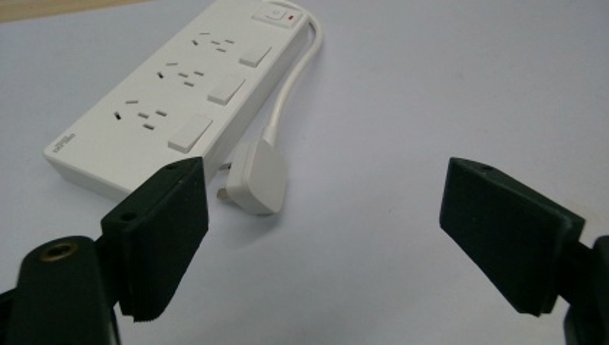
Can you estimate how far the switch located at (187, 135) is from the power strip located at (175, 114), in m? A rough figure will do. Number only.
0.02
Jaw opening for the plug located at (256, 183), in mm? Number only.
35
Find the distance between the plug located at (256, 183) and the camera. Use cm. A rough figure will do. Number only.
17
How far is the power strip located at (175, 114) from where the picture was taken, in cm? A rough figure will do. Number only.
20
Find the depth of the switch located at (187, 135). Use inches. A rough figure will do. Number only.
7
